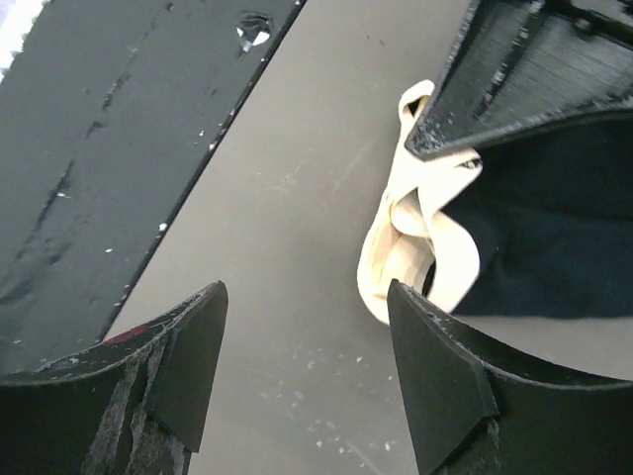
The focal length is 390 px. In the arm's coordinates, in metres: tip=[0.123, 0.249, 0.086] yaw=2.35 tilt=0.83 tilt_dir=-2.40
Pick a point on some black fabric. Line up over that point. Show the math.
Black fabric: pixel (546, 212)
Where the gripper would land: (301, 270)
Error right in the image ≈ 0.138 m
Error up in the image ≈ 0.036 m
Image right, in the arm's axes = (cos(yaw), sin(yaw)) = (cos(2.35), sin(2.35)) = (-0.703, 0.711)
Image up, in the arm's axes = (-sin(yaw), cos(yaw)) = (-0.711, -0.703)
Move = error right * image right + error up * image up = 0.138 * (-0.703, 0.711) + 0.036 * (-0.711, -0.703) = (-0.123, 0.073) m
Target = tip + move = (0.123, 0.249) + (-0.123, 0.073) = (0.000, 0.322) m
Distance to move = sqrt((-0.123)^2 + 0.073^2) = 0.143 m
Already lined up (within 0.02 m)? 0.143 >= 0.02, so no
